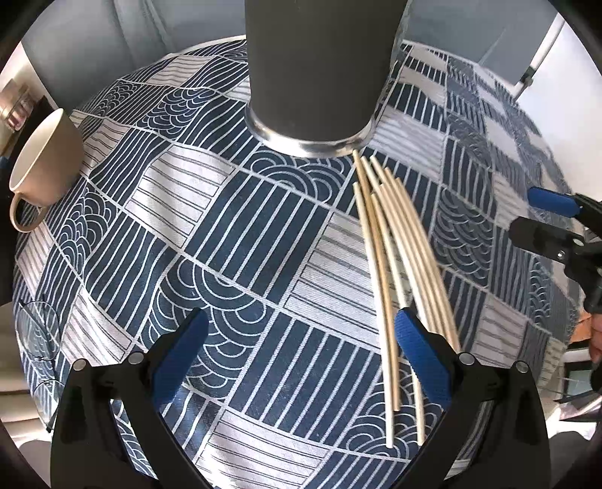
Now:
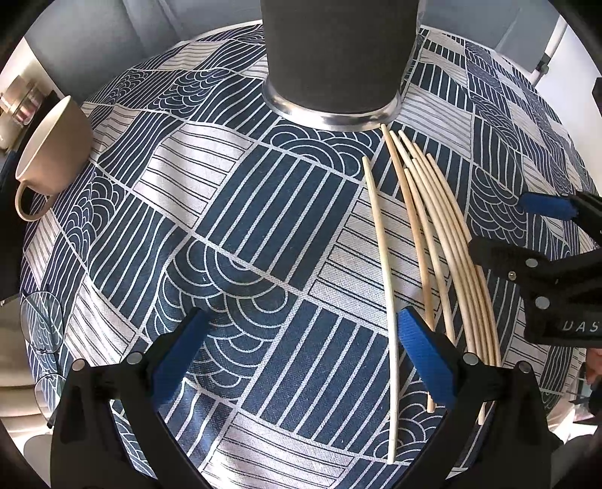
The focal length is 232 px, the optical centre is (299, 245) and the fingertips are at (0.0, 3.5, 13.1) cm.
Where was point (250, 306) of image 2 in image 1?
[233, 317]
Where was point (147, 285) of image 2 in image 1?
[141, 298]
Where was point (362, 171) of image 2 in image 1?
[333, 197]
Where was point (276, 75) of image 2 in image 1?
[257, 100]
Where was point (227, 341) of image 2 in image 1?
[215, 348]
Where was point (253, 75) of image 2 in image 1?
[237, 97]
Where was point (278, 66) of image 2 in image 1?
[260, 91]
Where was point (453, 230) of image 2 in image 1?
[416, 249]
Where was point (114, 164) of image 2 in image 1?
[105, 181]
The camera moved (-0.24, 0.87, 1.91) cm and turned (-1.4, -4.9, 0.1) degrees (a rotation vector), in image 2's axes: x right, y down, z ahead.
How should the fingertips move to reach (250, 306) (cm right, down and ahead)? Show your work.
Same point in image 1: (233, 317)
Lens distortion: small
With the camera's turn undone = (233, 317) rotated by (1.4, 4.9, -0.1) degrees = (254, 310)
Disparity in x = 254 − 250 = 4 px, too small to triangulate
Depth by eye ≈ 11.6 cm
Right of the camera ≈ -2.6 cm
Down from the camera ≈ 3.2 cm
Offset = (right, down, depth) − fingertips = (-2.6, 3.2, 11.6) − (0.0, 3.5, 13.1) = (-2.6, -0.3, -1.5) cm
Would closing now pinch that exact spot? maybe
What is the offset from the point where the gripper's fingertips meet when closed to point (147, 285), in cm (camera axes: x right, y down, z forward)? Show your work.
Same point in image 1: (141, 298)
Lens distortion: too large to triangulate
Depth by eye ≈ 11.9 cm
Right of the camera ≈ -9.4 cm
Down from the camera ≈ 2.5 cm
Offset = (right, down, depth) − fingertips = (-9.4, 2.5, 11.9) − (0.0, 3.5, 13.1) = (-9.4, -1.0, -1.2) cm
Would closing now pinch that exact spot? no
